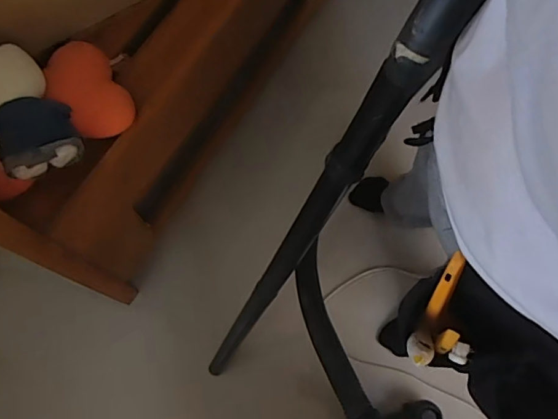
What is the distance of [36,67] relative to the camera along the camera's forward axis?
761 mm

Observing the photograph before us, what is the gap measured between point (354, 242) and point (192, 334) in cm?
68.7

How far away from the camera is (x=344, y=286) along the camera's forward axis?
107.4 cm

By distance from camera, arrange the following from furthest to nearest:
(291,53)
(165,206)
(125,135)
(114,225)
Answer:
(291,53), (165,206), (114,225), (125,135)

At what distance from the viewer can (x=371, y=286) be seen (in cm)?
106.7

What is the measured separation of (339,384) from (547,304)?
17.07 inches

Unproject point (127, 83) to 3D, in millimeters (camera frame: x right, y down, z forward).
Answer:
(-257, -213, 835)

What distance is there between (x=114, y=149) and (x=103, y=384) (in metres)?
0.91

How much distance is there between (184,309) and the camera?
1527 mm

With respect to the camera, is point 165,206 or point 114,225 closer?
point 114,225

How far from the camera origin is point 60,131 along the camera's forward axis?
75.1cm

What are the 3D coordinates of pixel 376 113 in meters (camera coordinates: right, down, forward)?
(0.079, -0.077, 0.392)

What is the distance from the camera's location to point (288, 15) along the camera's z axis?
4.062ft

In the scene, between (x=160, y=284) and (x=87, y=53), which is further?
(x=160, y=284)

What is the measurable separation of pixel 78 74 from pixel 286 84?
27.45 inches

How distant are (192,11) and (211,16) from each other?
0.04 metres

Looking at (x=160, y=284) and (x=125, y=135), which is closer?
(x=125, y=135)

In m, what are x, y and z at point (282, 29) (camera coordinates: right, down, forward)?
(0.008, -0.456, 1.239)

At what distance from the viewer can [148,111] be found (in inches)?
32.09

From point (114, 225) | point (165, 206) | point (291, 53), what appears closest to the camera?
point (114, 225)

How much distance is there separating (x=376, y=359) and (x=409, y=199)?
13.66 inches

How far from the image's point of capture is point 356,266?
43.20 inches

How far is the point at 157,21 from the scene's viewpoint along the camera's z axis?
90.3cm
